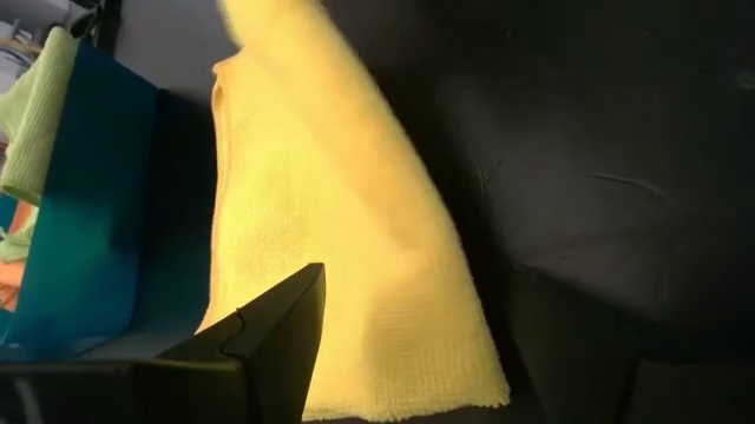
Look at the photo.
Question: Does the yellow microfiber towel near (328, 199) lie off the gripper's aim line by more than 1.5 centimeters?
A. Yes
B. No
Answer: A

Question: Is the cloth near (32, 100) at a smaller or larger distance from the camera than the yellow microfiber towel near (328, 199)? Pick closer or farther.
A. closer
B. farther
Answer: B

Question: In image coordinates, must the yellow microfiber towel near (328, 199) move up or down to reach the cloth near (32, 100)?
A. down
B. up
Answer: B

Question: right or left: which way should the cloth near (32, 100) be moved, in this photo, to come into line with the gripper?
A. right
B. left
Answer: A

